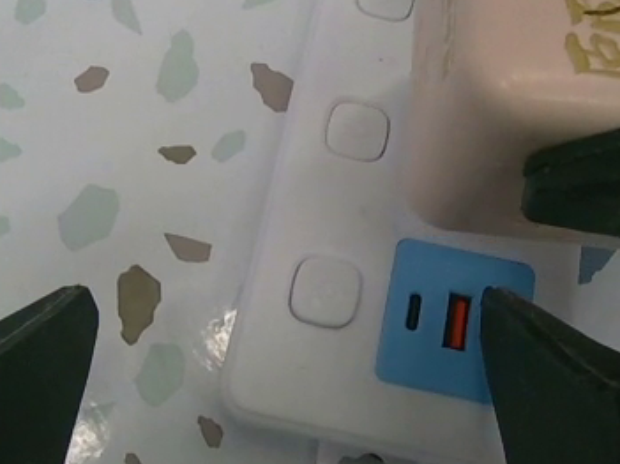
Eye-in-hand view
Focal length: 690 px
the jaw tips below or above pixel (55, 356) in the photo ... above
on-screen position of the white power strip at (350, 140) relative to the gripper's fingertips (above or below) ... above
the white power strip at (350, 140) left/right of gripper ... right
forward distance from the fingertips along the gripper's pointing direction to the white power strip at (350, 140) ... 4.2 cm
